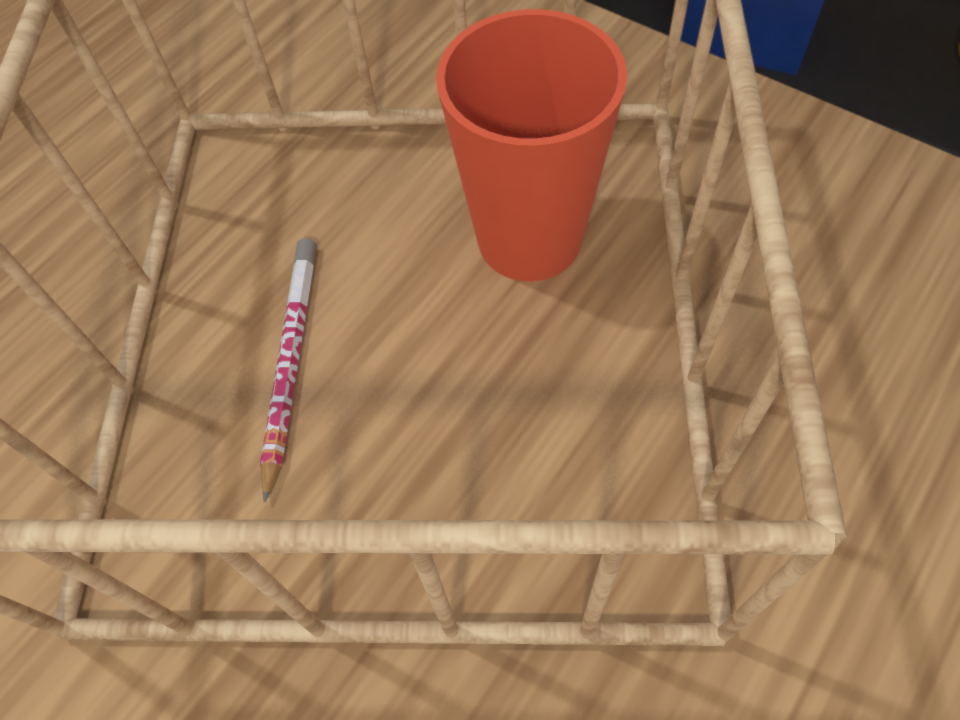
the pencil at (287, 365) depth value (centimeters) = 33.9
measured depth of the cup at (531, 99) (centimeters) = 33.6
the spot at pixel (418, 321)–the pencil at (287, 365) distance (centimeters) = 5.8
